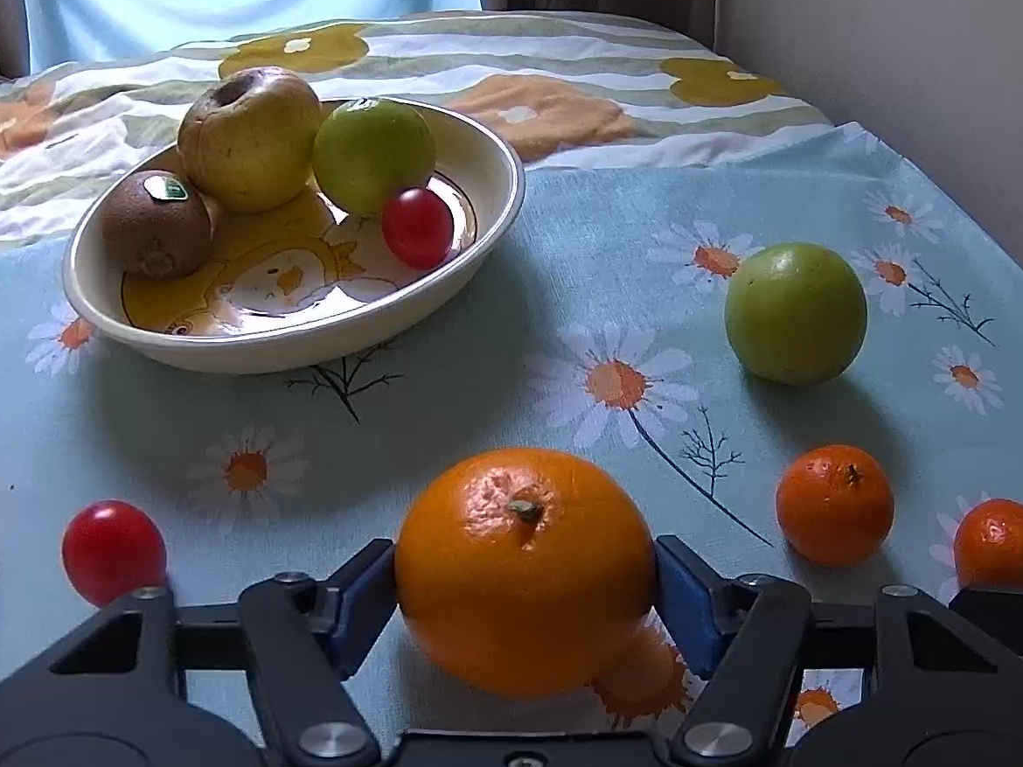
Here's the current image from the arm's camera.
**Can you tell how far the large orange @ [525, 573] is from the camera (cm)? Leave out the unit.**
12.1

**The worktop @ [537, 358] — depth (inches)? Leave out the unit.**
9.1

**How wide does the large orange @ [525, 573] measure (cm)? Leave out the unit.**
5.3

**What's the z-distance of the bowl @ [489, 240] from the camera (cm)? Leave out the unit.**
21.8

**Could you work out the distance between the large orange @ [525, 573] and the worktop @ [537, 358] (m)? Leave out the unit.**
0.121

